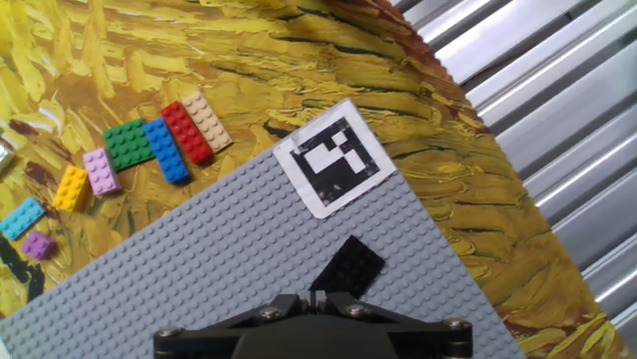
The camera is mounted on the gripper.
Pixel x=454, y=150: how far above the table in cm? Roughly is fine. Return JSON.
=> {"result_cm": 0}
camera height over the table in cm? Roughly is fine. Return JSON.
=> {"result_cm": 34}
